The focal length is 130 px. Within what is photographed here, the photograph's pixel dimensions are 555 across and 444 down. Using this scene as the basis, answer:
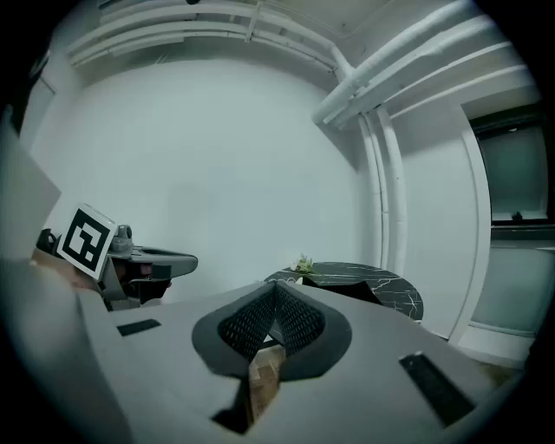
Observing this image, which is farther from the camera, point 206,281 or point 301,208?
point 301,208

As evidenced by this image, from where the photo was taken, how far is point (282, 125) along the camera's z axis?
901mm

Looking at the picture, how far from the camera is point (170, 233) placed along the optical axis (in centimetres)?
63.7

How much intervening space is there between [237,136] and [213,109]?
28.6 centimetres

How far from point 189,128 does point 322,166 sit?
3.398 ft

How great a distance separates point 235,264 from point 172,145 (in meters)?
0.860

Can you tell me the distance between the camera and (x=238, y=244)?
2.590ft

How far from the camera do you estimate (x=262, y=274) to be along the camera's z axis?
84.6 cm

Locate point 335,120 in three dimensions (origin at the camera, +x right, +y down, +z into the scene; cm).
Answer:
(54.5, -95.8, 100.4)

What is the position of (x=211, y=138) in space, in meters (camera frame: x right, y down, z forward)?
(-0.431, -0.536, 0.714)

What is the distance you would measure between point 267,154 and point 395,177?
3.023 feet

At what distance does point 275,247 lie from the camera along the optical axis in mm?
884

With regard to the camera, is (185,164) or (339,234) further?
(339,234)

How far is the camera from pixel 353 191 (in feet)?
3.816

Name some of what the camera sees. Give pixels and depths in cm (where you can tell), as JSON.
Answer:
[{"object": "table", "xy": [382, 282], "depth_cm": 53.1}, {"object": "bag", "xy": [347, 290]}]

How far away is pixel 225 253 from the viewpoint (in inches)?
29.93

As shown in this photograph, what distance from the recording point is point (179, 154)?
0.642m

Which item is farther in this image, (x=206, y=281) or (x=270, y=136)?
(x=270, y=136)
